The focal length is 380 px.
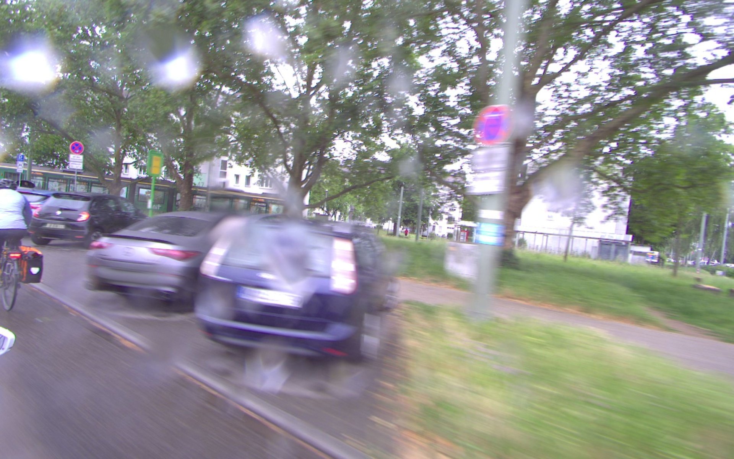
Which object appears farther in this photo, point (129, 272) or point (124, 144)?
point (124, 144)

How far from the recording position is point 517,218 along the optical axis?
489 inches

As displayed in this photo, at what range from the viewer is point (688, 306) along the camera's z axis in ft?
30.6

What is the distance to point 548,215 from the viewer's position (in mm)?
49937

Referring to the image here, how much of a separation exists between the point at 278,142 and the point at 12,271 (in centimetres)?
1311

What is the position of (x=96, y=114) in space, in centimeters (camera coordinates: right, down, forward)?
(-2428, -1072, 3365)

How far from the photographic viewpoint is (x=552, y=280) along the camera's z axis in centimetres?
953

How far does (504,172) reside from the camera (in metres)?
5.48

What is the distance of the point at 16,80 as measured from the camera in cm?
1748

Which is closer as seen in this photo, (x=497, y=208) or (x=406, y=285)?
(x=497, y=208)

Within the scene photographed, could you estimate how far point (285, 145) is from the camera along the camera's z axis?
16637mm

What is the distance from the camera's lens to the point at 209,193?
115 ft

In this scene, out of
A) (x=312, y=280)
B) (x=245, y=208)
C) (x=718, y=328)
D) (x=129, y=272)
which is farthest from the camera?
(x=245, y=208)

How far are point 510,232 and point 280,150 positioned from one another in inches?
396

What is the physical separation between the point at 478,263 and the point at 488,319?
438 centimetres

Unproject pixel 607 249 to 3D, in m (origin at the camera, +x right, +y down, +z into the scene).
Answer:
(25.26, 0.99, 39.97)

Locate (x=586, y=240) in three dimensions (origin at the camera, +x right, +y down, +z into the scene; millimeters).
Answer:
(27723, 86, 48049)

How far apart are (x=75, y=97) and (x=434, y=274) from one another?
30073mm

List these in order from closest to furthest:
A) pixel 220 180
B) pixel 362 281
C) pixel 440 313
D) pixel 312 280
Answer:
1. pixel 312 280
2. pixel 362 281
3. pixel 440 313
4. pixel 220 180

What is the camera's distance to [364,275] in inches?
154

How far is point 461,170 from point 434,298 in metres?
10.7

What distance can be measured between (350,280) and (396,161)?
18.6m

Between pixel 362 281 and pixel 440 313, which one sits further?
pixel 440 313
